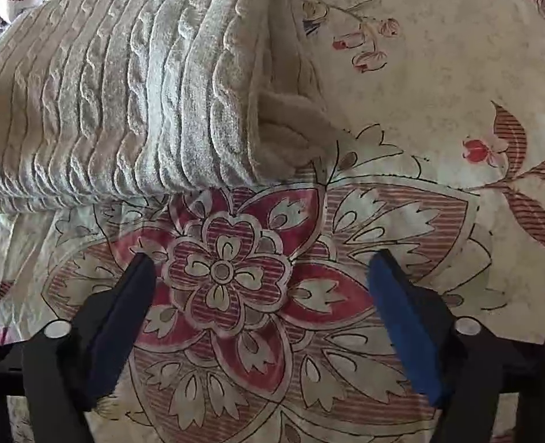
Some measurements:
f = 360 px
In the actual world, pixel column 336, row 114 is how far from the folded sweater at column 124, row 95? Tell me briefly. If something is missing from the image, reply "missing".
Around 96 millimeters.

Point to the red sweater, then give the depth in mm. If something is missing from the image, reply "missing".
missing

